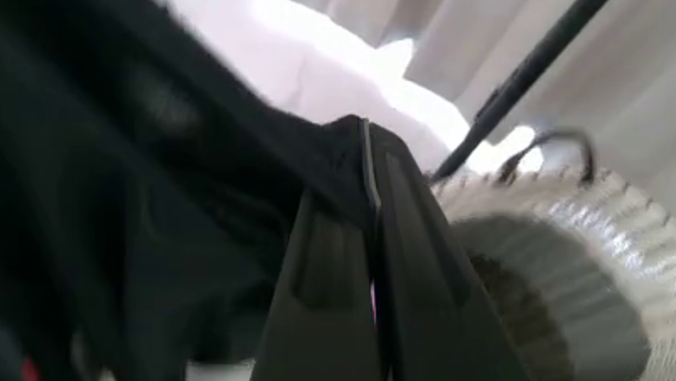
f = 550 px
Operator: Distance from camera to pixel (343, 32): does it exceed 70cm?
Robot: Yes.
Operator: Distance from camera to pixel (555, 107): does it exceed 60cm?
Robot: Yes.
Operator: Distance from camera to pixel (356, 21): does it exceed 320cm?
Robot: No.
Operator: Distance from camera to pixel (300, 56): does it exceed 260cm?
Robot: No.
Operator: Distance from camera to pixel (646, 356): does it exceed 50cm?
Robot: Yes.
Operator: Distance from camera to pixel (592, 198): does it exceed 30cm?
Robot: Yes.
